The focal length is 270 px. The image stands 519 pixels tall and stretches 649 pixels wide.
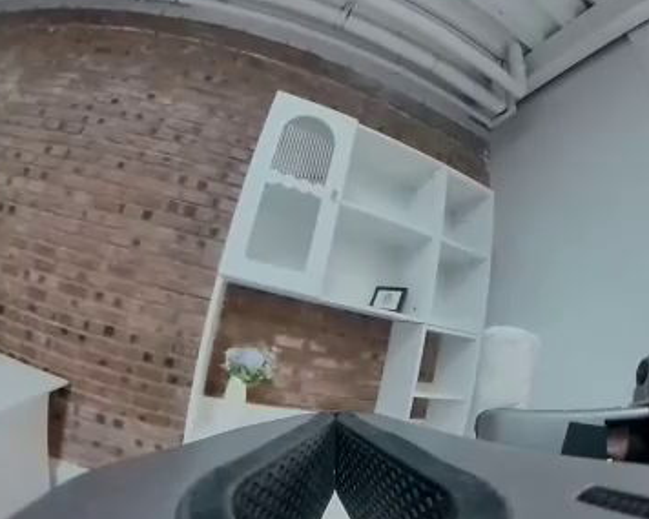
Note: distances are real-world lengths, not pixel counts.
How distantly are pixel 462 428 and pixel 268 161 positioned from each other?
1192 millimetres

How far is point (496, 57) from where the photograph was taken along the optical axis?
134.1 centimetres

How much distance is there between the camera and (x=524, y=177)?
4.325 ft

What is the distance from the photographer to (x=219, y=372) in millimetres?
950

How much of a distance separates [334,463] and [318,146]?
901 mm

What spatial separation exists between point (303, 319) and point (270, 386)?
297 mm

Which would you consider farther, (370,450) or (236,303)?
(236,303)

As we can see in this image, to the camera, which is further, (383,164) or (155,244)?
(383,164)

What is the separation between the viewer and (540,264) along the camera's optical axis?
44.13 inches

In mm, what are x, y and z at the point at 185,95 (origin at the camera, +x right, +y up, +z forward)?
(-623, 742, 1072)

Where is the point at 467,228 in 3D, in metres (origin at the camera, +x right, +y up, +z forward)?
(0.669, 0.151, 1.202)

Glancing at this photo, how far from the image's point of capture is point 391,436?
0.085 meters

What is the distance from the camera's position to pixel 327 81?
1308 mm

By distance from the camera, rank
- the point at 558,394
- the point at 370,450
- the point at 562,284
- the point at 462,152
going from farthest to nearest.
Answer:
1. the point at 462,152
2. the point at 562,284
3. the point at 558,394
4. the point at 370,450

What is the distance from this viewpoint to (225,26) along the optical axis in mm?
1183

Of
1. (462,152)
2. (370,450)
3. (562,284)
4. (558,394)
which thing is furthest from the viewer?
(462,152)

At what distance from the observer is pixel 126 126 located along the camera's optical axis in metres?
0.975

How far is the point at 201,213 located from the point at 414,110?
1.296m

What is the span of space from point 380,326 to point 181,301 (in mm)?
825

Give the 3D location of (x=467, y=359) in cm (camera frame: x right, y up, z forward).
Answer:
(57.2, -39.7, 98.1)

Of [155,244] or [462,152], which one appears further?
[462,152]

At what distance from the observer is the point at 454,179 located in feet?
3.545

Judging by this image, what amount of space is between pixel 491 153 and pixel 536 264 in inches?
33.92
